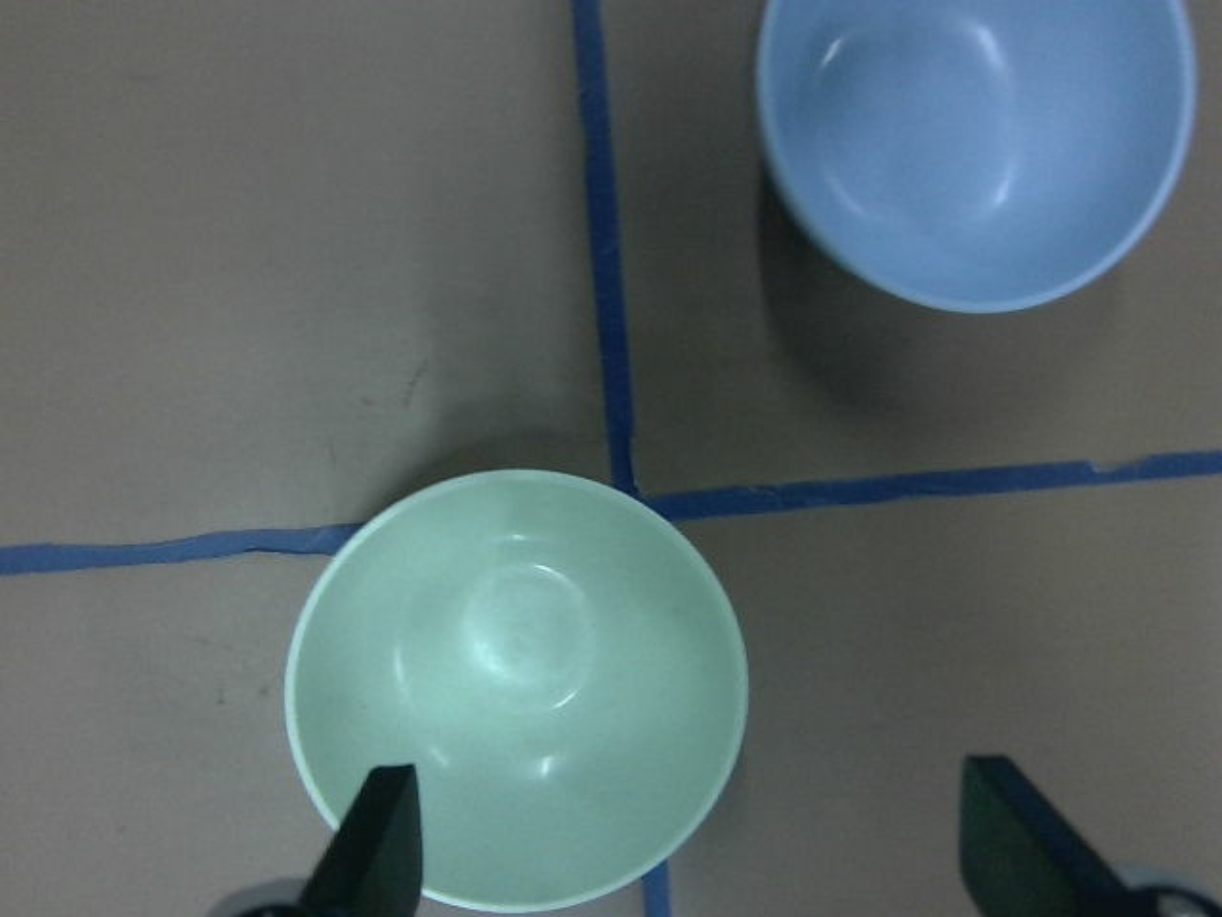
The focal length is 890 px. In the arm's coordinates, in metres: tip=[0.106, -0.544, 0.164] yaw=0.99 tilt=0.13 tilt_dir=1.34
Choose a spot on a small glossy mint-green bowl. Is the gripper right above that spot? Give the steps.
Small glossy mint-green bowl: pixel (516, 688)
Where the gripper would land: (604, 597)
Error right in the image ≈ -0.032 m
Error up in the image ≈ -0.034 m
Image right, in the arm's axes = (cos(yaw), sin(yaw)) = (cos(0.99), sin(0.99)) = (0.549, 0.836)
Image up, in the arm's axes = (-sin(yaw), cos(yaw)) = (-0.836, 0.549)
Move = error right × image right + error up × image up = -0.032 × (0.549, 0.836) + (-0.034) × (-0.836, 0.549) = (0.011, -0.045) m
New position = tip + move = (0.106, -0.544) + (0.011, -0.045) = (0.117, -0.589) m
Distance to move = √(0.011² + (-0.045)²) = 0.046 m
Lined up (within 0.02 m)? 0.046 ≥ 0.02, so no
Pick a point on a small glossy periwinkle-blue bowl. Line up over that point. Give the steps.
Small glossy periwinkle-blue bowl: pixel (974, 142)
Where the gripper would land: (604, 597)
Error right in the image ≈ 0.132 m
Error up in the image ≈ 0.156 m
Image right, in the arm's axes = (cos(yaw), sin(yaw)) = (cos(0.99), sin(0.99)) = (0.549, 0.836)
Image up, in the arm's axes = (-sin(yaw), cos(yaw)) = (-0.836, 0.549)
Move = error right × image right + error up × image up = 0.132 × (0.549, 0.836) + 0.156 × (-0.836, 0.549) = (-0.058, 0.196) m
New position = tip + move = (0.106, -0.544) + (-0.058, 0.196) = (0.048, -0.348) m
Distance to move = √((-0.058)² + 0.196²) = 0.204 m
Lined up before the move (within 0.02 m)? 0.204 ≥ 0.02, so no
